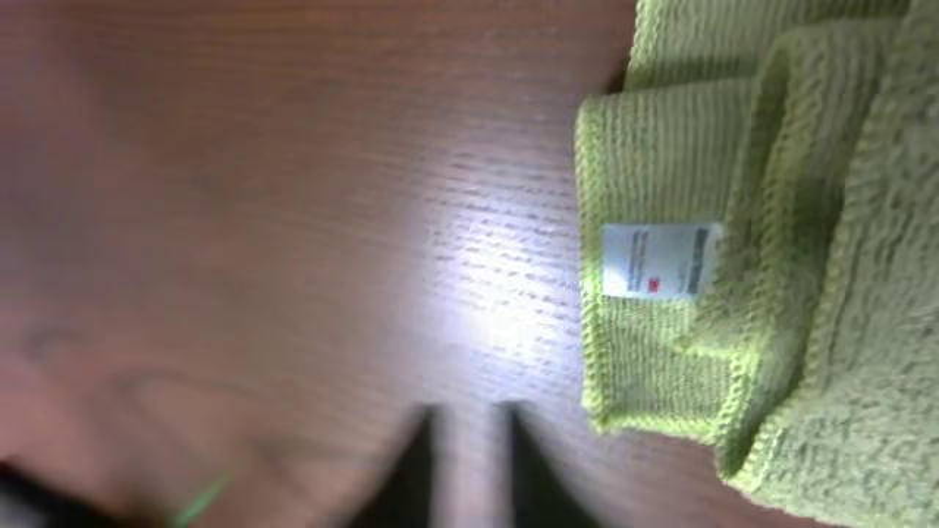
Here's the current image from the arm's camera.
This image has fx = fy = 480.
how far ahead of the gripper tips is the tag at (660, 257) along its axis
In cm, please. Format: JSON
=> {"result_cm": 2.9}
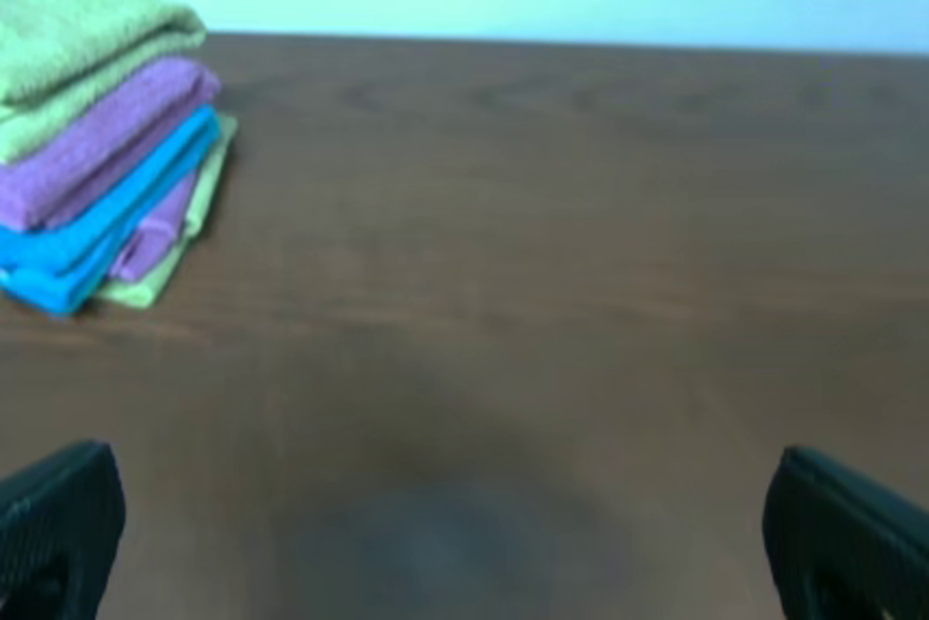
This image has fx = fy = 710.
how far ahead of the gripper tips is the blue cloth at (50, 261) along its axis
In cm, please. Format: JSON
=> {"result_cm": 24.1}
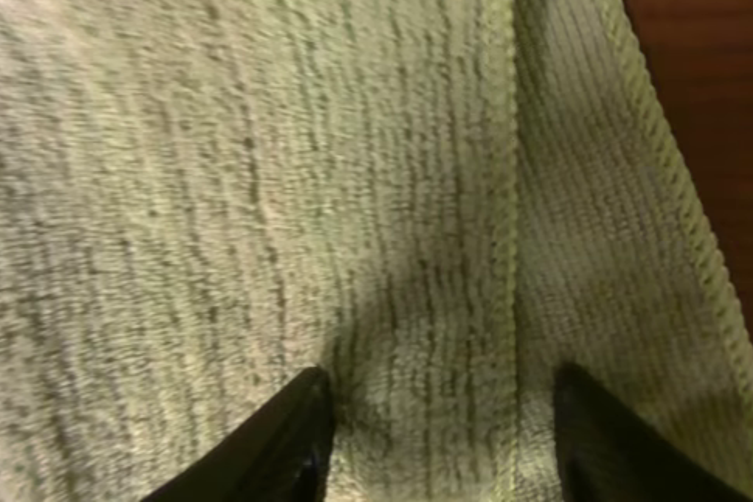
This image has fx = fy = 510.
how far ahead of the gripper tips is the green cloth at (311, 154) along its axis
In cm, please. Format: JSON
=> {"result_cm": 1.3}
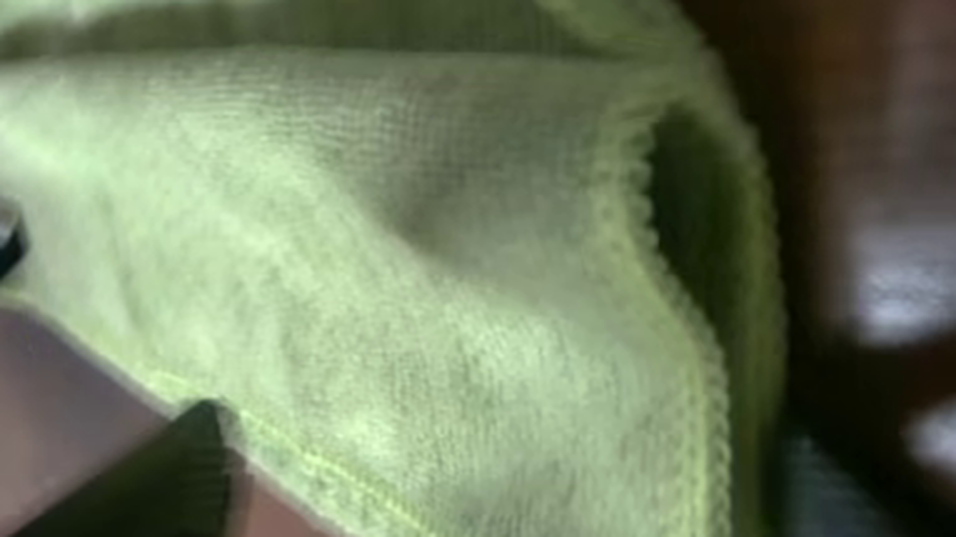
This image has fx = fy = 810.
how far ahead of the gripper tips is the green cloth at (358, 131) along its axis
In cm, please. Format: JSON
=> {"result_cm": 2.3}
